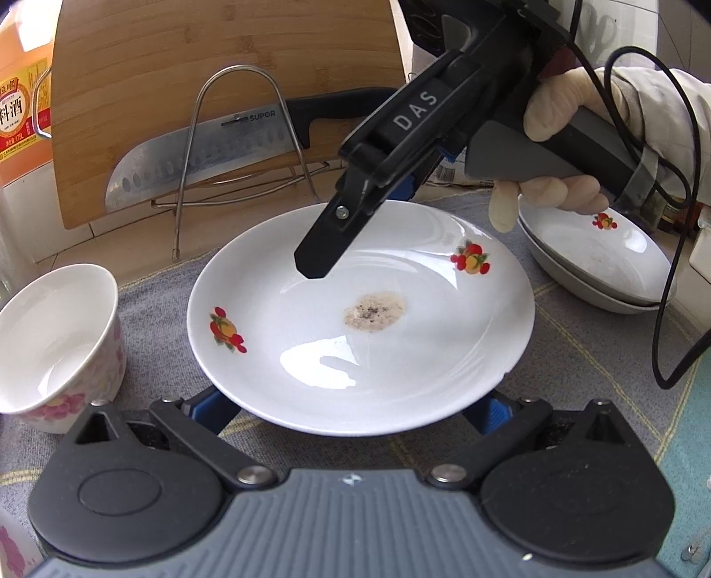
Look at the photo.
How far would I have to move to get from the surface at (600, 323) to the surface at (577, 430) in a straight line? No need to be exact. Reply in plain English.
A string stretched from the surface at (600, 323) to the surface at (577, 430) would measure 0.19 m.
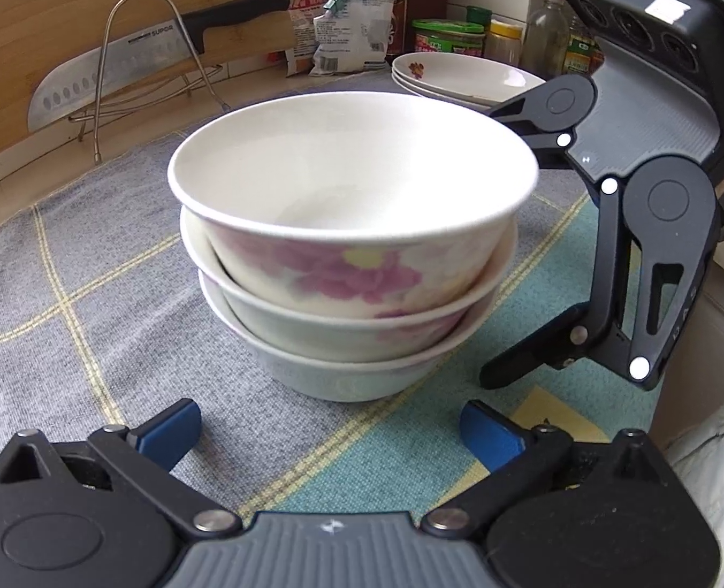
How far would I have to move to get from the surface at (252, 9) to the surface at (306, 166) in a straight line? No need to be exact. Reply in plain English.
A string stretched from the surface at (252, 9) to the surface at (306, 166) would measure 0.31 m.
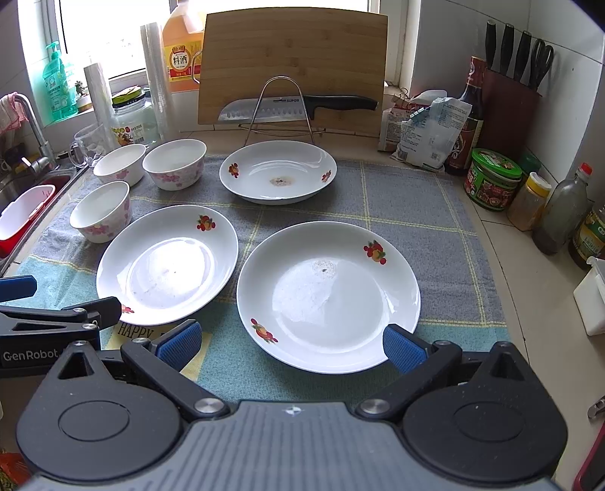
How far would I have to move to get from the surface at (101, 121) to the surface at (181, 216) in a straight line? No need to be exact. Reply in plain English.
A string stretched from the surface at (101, 121) to the surface at (181, 216) would measure 0.43 m.
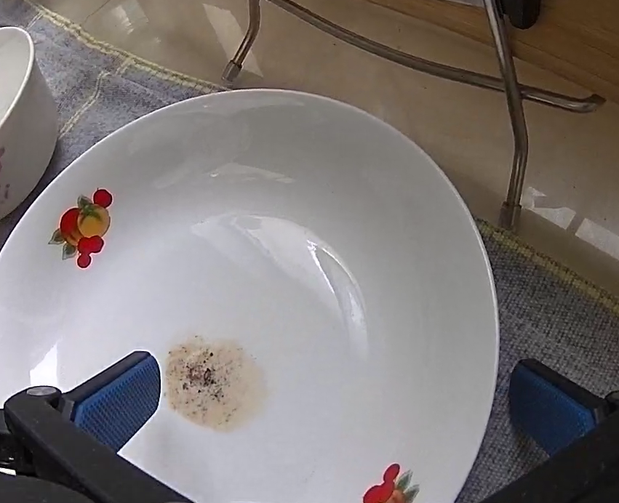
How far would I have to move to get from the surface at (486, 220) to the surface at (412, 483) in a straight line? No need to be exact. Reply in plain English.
A string stretched from the surface at (486, 220) to the surface at (412, 483) would measure 0.09 m.
